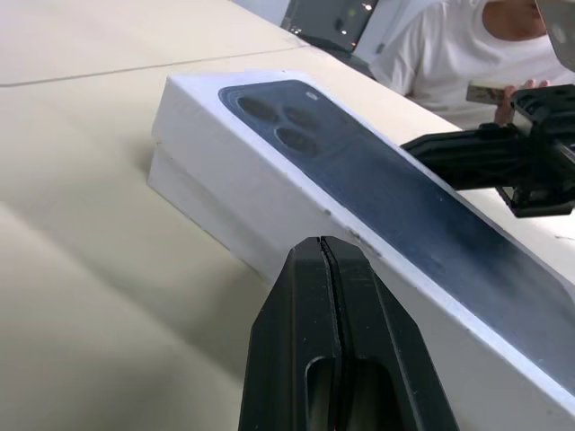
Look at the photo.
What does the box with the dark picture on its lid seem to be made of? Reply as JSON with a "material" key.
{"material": "cardboard"}
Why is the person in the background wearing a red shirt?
The person's shirt is white, not red.
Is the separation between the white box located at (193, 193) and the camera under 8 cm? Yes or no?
No.
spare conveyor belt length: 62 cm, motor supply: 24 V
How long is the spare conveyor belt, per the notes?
The spare conveyor belt is 62 cm long.
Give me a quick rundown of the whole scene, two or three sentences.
A white box with a dark phone pictured on top sits on a pale surface, tilted across the view. Black gripper parts show at the bottom and the right side. Someone in a white top is in the blurry background, holding a small object.
